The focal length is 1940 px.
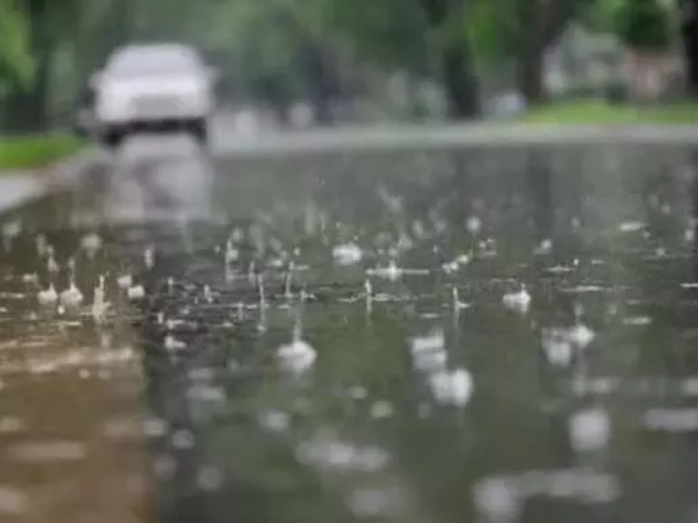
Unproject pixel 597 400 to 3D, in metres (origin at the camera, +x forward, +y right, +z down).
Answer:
(5.47, 0.70, 0.39)

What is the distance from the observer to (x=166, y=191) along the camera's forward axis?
66.5 feet

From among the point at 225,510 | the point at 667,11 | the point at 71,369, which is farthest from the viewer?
the point at 667,11

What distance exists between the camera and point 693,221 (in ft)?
42.7

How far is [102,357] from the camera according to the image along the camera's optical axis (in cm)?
676

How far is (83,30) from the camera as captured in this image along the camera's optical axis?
54566 mm

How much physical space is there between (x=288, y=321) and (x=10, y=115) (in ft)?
158

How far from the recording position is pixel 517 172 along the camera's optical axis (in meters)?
21.9

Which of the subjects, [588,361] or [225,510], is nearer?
[225,510]

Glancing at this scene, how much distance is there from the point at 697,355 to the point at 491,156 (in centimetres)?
2153

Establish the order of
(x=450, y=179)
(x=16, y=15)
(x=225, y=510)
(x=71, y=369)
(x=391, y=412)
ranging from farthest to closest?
(x=16, y=15)
(x=450, y=179)
(x=71, y=369)
(x=391, y=412)
(x=225, y=510)

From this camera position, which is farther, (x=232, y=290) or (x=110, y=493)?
(x=232, y=290)

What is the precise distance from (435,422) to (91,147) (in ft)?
124

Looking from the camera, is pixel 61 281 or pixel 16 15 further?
pixel 16 15

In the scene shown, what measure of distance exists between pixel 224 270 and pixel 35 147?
867 inches

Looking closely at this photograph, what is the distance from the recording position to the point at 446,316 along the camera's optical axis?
7650mm

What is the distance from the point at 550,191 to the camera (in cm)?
1734

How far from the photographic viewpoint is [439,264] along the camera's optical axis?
33.3 feet

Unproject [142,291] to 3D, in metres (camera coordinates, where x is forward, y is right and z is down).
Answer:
(9.19, -0.98, 0.14)

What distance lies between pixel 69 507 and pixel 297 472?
582 mm

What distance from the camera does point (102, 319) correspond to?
7957 millimetres

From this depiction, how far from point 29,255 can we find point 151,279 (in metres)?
2.42

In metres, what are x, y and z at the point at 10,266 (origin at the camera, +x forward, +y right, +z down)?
(11.28, -1.98, 0.03)
